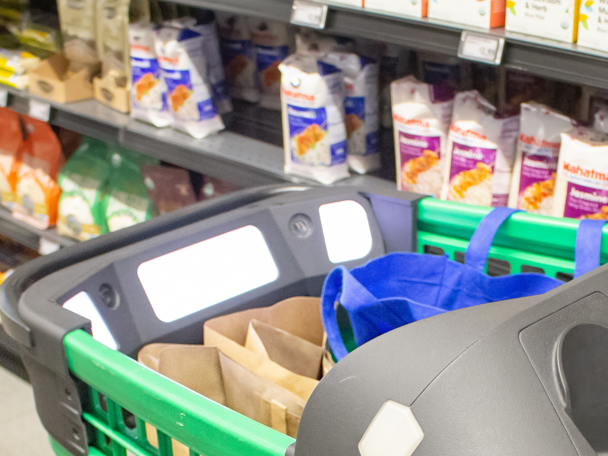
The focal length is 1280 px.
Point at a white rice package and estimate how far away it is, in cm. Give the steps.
Position in the image: (313, 118)
Endpoints: (304, 54), (320, 180)
Size in pixels = sqrt((320 - 304)^2 + (180 - 54)^2) = 127 px
Real size ≈ 19.4 cm
Depth = focal length * real size / size in pixels = 1280 * 19.4 / 127 = 195.5 cm
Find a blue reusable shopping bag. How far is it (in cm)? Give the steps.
Position in the image: (432, 285)
Endpoints: (320, 314), (600, 239)
Size in pixels = sqrt((600 - 320)^2 + (314 - 239)^2) = 290 px
Real size ≈ 28.7 cm
Depth = focal length * real size / size in pixels = 1280 * 28.7 / 290 = 126.7 cm
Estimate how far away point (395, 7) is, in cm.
172.5
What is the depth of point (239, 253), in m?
1.39
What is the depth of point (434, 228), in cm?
142.3
